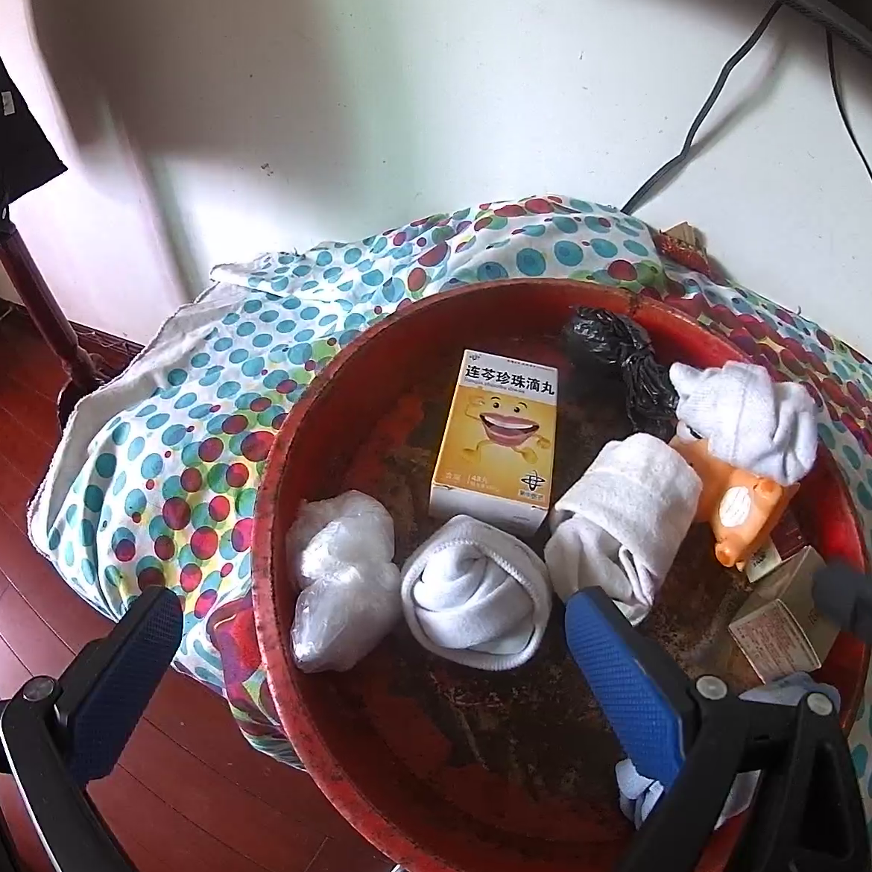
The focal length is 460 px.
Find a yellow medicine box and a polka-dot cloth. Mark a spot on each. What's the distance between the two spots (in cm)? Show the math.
Yellow medicine box: at (493, 468), depth ≈ 19.0 cm
Polka-dot cloth: at (162, 498), depth ≈ 35.1 cm
Difference across the image ≈ 22.8 cm
Depth difference = 35.1 - 19.0 = 16.1 cm
Straight-line distance = √(difference across the image² + depth difference²) = √(22.8² + 16.1²) = 27.9 cm
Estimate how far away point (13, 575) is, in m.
0.817
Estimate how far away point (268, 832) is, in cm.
56.1
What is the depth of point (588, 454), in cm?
22.9
